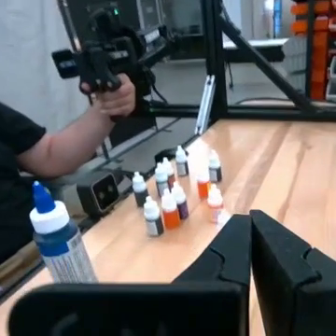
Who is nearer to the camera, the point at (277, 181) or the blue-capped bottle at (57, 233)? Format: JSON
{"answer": "blue-capped bottle at (57, 233)"}
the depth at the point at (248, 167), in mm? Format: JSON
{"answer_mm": 491}
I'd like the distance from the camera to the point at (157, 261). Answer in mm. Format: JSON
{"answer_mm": 329}
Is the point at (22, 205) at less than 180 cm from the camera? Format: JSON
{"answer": true}
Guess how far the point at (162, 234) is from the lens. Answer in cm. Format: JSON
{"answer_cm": 37.1}
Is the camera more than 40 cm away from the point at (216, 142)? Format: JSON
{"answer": true}
